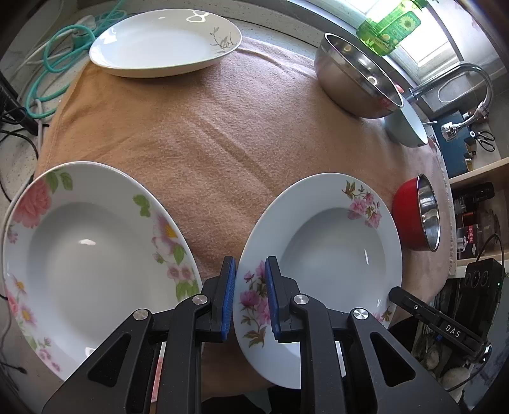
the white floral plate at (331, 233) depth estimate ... 6.5 inches
